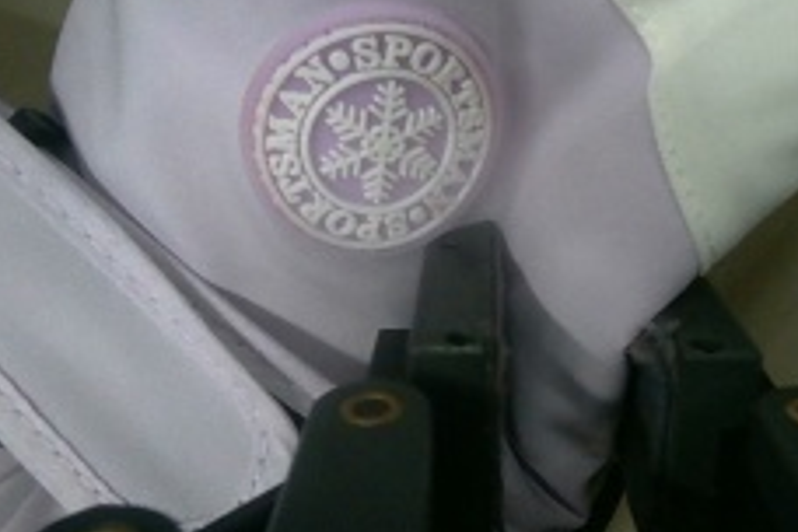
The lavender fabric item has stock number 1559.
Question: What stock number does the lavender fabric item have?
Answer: Its stock number is 1559.

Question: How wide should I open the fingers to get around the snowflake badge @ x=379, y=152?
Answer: 0.026 m.

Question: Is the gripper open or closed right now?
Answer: The gripper is open, with a gap between its fingers.

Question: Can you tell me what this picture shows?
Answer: Black gripper fingers reach toward a pale lavender fabric item with a round emblem on it, next to a stitched strip of similar fabric.

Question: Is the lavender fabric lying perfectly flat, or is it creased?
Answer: Creased and folded

